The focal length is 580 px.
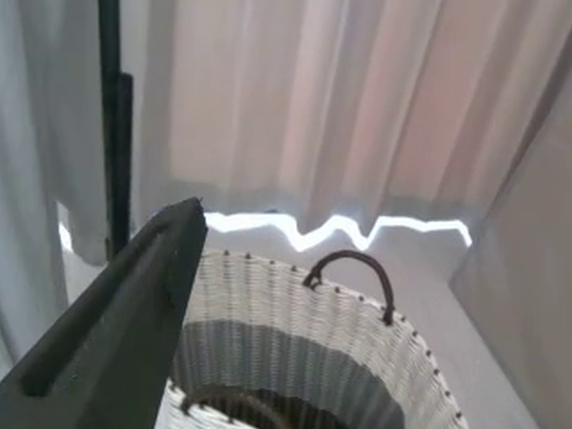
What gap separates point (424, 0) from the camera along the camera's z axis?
1383mm

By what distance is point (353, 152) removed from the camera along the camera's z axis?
165.2 centimetres

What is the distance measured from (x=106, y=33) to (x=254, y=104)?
900 millimetres

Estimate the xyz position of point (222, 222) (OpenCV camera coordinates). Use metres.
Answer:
(-0.175, 0.024, 1.722)

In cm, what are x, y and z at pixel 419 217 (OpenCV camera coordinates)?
(44.4, 0.8, 187.8)

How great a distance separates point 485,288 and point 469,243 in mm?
292

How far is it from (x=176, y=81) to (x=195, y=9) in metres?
0.184

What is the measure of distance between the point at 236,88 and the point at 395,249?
68.0 cm

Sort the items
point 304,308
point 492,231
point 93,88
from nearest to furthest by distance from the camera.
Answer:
point 93,88 < point 304,308 < point 492,231

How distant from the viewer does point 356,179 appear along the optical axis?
1699 millimetres

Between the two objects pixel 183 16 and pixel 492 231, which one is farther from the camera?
pixel 492 231

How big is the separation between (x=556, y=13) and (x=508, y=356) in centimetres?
94.3

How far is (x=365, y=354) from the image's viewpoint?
92.9 cm

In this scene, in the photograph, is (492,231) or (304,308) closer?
(304,308)

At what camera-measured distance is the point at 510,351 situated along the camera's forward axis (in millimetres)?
1443

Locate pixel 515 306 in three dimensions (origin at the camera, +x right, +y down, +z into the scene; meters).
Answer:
(0.613, 0.246, 1.464)

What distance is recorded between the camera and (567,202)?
133.8cm

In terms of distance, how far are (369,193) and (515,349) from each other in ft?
2.002

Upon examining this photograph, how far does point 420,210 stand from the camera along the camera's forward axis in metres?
1.871

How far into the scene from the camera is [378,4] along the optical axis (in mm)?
1378

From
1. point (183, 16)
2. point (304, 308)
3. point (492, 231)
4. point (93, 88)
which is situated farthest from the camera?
point (492, 231)

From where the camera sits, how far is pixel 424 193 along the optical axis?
1832mm

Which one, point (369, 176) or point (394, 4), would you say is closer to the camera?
point (394, 4)
